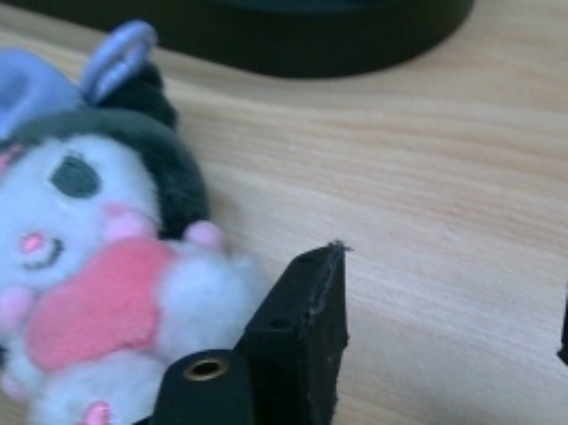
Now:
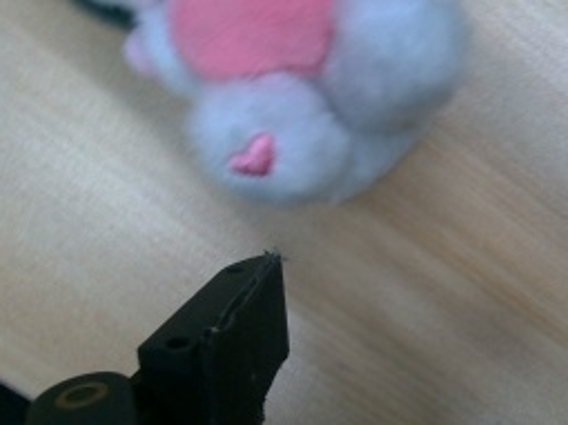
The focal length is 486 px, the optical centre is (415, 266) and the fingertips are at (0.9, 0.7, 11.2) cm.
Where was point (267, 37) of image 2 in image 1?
[102, 325]
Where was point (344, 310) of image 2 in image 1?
out of view
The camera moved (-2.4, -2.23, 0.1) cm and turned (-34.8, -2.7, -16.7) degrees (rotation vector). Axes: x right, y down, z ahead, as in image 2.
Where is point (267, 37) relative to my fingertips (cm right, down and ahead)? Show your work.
In image 1: (102, 325)
Lens distortion: small
With the camera's turn undone = (102, 325) rotated by (34.8, 2.7, 16.7) degrees = (123, -96)
Parallax in x = 123 - 267 = -144 px
Pixels from centre = 123 - 415 = -292 px
Depth = (focal length · move right - pixels from centre · move ahead) / parallax = (486 · (-2.4) - (-292) · 0.1) / (-144) = (-1166.4 - (-29.2)) / (-144) = -1137.2 / (-144) = 7.9 cm
Right of the camera = (x - centre x) · depth / focal length = (267 - 415) · 7.9 / 486 = -2.4 cm
Down from the camera = (y - centre y) · depth / focal length = (37 - 266) · 7.9 / 486 = -3.7 cm
Offset = (right, down, depth) - fingertips = (-2.4, -3.7, 7.9) - (0.9, 0.7, 11.2) = (-3.3, -4.4, -3.3) cm
Between the fingers? no
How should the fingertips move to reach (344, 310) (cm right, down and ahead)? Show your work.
In image 1: out of view, so can't triangulate
Depth by eye ≈ 12.8 cm
Right of the camera = (x - centre x) · depth / focal length = (344 - 415) · 12.8 / 486 = -1.9 cm
Down from the camera = (y - centre y) · depth / focal length = (310 - 266) · 12.8 / 486 = 1.2 cm
Offset = (right, down, depth) - fingertips = (-1.9, 1.2, 12.8) - (0.9, 0.7, 11.2) = (-2.8, 0.5, 1.6) cm
Between the fingers? maybe
